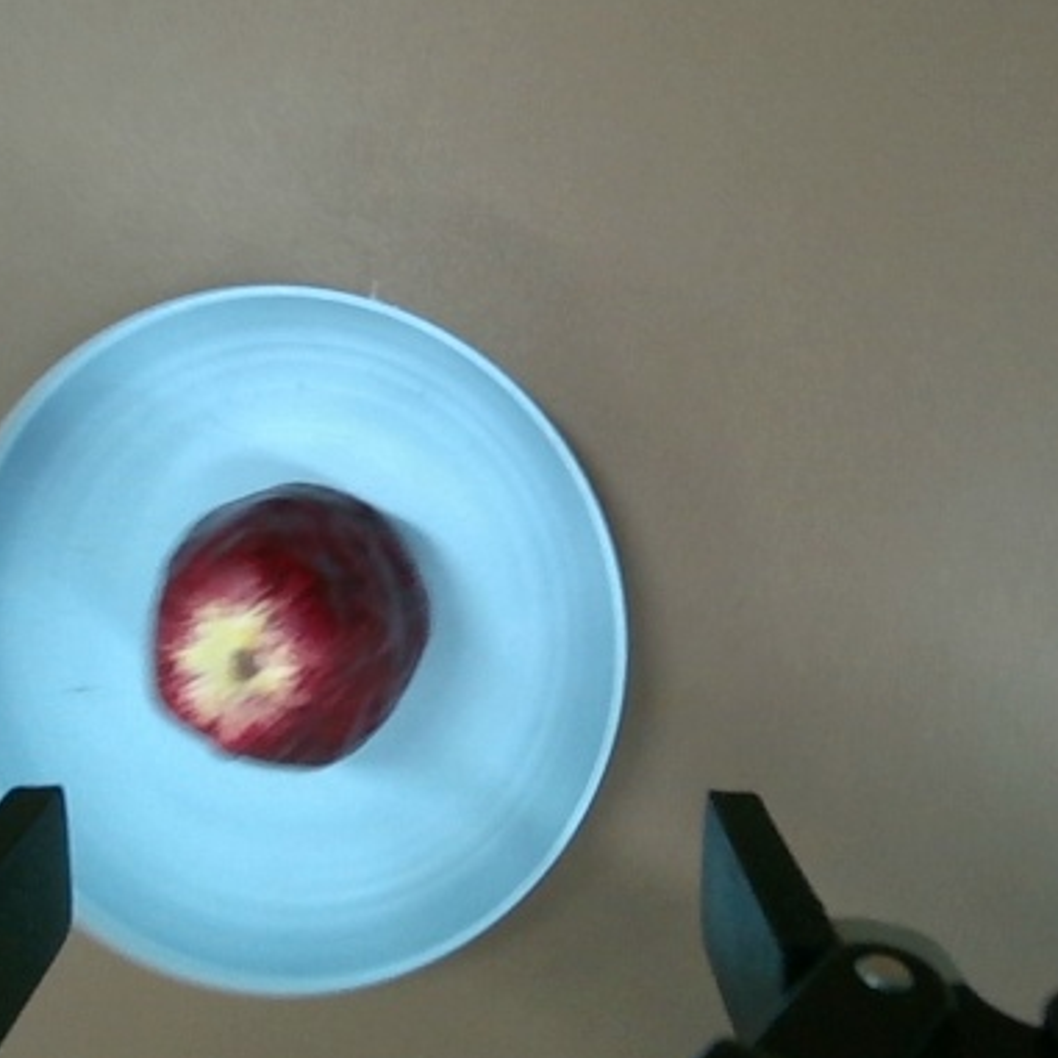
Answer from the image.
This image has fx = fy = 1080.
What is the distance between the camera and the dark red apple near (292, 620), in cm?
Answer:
It's 24.0 centimeters away.
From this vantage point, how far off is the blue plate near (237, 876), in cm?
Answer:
Its depth is about 32.2 centimeters.
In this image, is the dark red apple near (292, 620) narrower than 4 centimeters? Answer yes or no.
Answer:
no
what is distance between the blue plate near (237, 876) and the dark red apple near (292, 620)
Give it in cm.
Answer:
The distance is about 12.6 centimeters.
